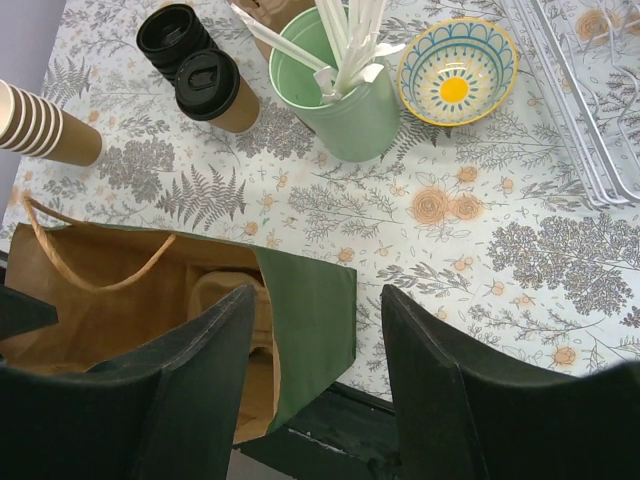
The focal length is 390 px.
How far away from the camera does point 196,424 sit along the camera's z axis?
82 mm

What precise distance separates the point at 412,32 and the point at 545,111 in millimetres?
191

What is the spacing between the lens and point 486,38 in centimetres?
42.5

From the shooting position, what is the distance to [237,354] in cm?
11.9

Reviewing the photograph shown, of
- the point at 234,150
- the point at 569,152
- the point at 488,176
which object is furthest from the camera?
the point at 234,150

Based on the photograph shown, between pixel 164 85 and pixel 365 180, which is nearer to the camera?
pixel 365 180

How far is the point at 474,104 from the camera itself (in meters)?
0.45

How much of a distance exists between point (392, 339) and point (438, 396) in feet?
0.15

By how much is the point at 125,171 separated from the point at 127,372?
639mm

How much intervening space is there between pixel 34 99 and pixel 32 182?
0.740 ft

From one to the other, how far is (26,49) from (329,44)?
0.65m

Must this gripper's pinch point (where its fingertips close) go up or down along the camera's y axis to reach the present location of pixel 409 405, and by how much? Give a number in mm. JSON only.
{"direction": "down", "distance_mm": 23}

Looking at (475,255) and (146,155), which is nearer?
(475,255)

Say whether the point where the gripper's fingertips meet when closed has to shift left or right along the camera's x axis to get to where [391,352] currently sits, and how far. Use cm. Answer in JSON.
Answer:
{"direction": "right", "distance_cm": 2.4}

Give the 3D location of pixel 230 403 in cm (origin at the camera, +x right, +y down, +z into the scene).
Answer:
(-2.5, 4.5, 11.0)

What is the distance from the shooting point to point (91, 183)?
649 millimetres

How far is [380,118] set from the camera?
420 millimetres

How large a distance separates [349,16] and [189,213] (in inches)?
13.82

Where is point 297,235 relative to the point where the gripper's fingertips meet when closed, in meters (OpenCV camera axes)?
(-0.029, -0.031, 0.369)

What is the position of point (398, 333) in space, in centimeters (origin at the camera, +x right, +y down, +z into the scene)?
(2.3, 2.6, 11.5)

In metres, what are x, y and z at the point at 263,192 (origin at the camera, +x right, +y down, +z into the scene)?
(-0.078, -0.071, 0.542)

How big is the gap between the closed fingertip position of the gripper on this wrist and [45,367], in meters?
0.26

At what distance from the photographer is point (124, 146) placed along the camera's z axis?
63.3cm

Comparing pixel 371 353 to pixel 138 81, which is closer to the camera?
pixel 371 353

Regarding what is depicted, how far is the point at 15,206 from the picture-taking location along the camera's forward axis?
704 millimetres

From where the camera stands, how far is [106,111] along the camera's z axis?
0.66 metres

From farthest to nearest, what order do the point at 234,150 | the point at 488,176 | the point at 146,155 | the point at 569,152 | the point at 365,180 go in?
the point at 146,155, the point at 234,150, the point at 365,180, the point at 488,176, the point at 569,152
